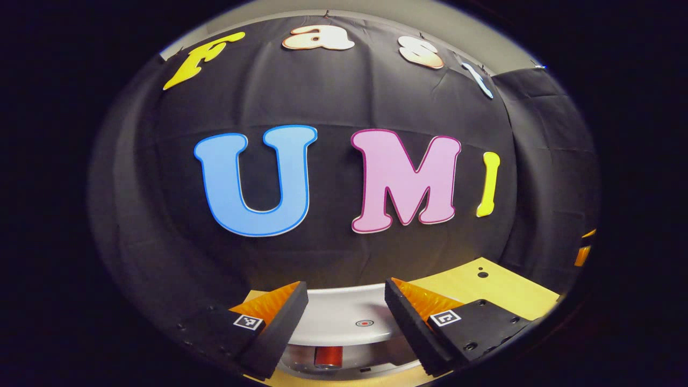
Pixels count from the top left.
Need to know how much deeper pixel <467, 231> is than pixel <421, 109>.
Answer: From the viewpoint, pixel <467, 231> is farther than pixel <421, 109> by approximately 16.2 centimetres.
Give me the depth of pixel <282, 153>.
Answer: From the look of it, pixel <282, 153> is 37.7 centimetres from the camera.
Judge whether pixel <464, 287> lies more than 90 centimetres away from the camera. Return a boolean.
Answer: false
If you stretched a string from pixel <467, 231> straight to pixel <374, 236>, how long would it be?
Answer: Pixel <374, 236> lies at a distance from pixel <467, 231> of about 42.6 centimetres.
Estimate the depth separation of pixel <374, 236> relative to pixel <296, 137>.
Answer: The range offset of pixel <374, 236> beyond pixel <296, 137> is 11.7 centimetres.
